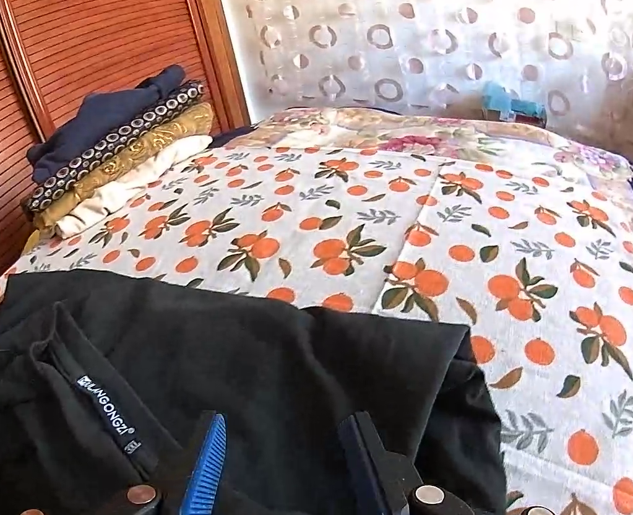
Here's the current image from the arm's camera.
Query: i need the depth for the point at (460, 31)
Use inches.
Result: 61 inches.
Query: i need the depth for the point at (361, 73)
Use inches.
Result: 73 inches.
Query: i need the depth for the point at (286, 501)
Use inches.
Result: 5 inches.
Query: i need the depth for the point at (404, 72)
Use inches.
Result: 70 inches.
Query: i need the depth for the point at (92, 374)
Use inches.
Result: 6 inches.
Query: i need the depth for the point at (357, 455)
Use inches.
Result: 3 inches.
